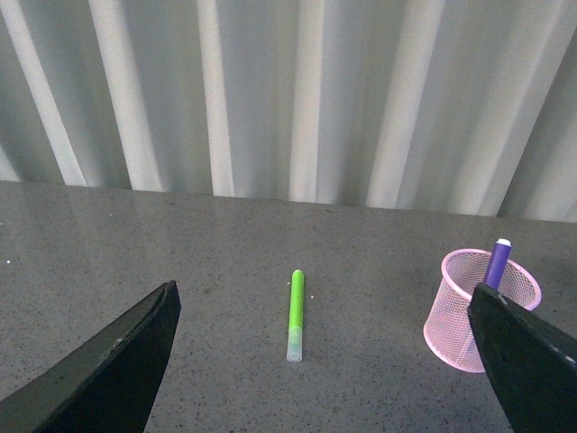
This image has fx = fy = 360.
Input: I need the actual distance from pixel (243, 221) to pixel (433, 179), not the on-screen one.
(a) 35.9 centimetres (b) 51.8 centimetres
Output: (a)
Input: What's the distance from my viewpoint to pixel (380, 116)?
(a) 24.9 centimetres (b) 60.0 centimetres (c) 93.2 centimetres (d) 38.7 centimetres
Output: (b)
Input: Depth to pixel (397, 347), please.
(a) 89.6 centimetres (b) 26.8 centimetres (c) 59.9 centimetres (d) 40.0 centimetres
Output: (d)
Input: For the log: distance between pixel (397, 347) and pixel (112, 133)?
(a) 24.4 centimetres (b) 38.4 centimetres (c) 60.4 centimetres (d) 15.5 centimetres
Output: (c)
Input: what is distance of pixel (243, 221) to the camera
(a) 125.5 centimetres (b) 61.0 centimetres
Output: (b)
